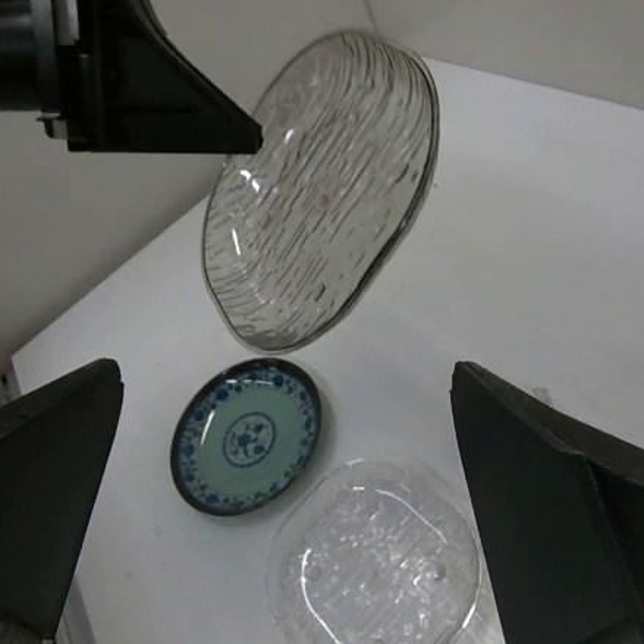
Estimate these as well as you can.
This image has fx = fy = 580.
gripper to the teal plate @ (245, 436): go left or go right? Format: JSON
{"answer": "left"}
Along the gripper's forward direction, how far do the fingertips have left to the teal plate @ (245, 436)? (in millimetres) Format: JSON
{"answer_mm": 157}
